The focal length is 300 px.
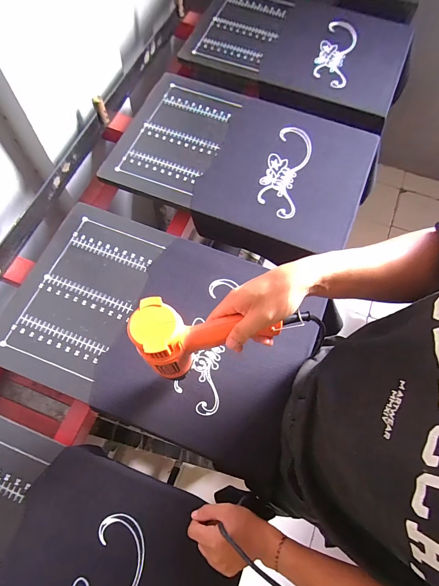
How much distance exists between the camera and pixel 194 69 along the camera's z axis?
1000mm

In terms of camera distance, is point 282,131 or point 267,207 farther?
point 282,131

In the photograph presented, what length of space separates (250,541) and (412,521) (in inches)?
10.94

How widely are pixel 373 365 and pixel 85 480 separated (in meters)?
0.477

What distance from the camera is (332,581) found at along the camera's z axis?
12.66 inches

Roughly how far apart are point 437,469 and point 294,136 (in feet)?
2.783

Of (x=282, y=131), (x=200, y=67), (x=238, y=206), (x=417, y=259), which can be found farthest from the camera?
(x=200, y=67)

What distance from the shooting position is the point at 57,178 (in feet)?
2.435

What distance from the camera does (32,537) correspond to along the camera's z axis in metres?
0.397

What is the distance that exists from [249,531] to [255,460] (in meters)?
0.112

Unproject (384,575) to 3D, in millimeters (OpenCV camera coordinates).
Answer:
(187, 321, 284)

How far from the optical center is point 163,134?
85.7 cm

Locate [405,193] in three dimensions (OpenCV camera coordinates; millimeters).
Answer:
(1191, -577, 2147)

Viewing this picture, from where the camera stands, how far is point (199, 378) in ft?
1.765

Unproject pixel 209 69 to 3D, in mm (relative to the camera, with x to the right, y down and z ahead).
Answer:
(-34, -606, 1007)

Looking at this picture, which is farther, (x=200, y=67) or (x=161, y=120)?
(x=200, y=67)

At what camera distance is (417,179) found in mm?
2187

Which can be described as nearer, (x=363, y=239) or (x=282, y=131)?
(x=282, y=131)

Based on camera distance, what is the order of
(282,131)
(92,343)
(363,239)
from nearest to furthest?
(92,343)
(282,131)
(363,239)

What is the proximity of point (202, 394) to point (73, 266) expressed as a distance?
38.8cm

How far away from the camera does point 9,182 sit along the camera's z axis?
77.8 centimetres

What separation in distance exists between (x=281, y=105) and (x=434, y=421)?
0.925m

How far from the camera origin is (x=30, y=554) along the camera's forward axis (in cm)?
38.6
